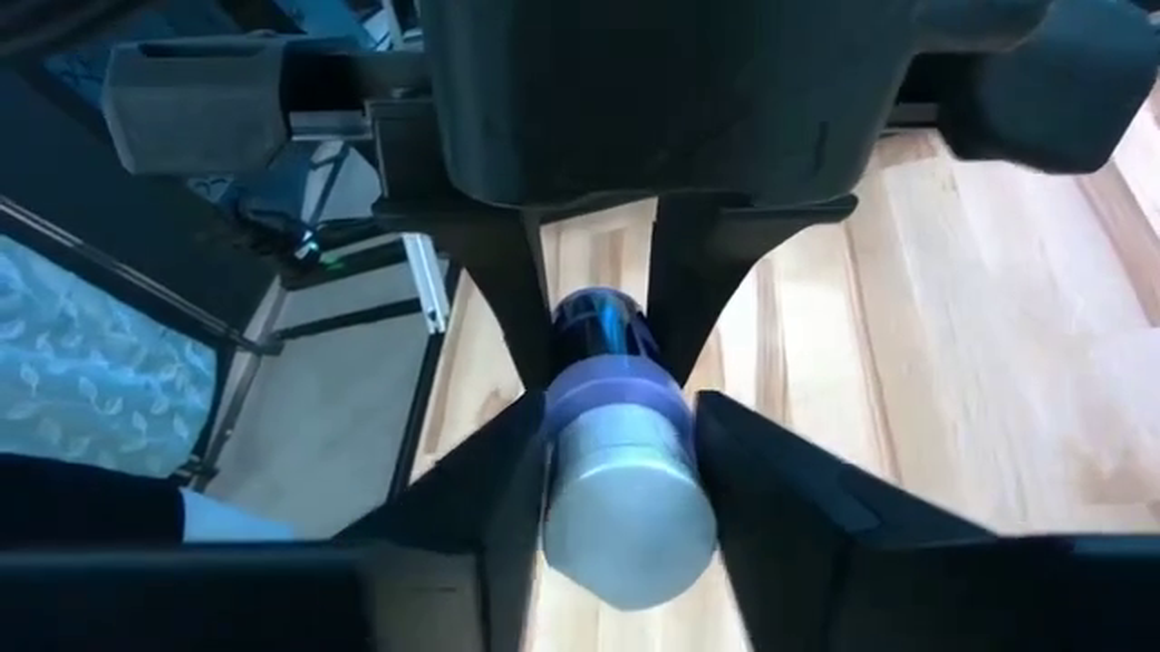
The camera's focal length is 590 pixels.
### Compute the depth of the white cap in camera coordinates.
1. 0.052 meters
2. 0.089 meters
2

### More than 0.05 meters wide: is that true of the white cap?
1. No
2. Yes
1

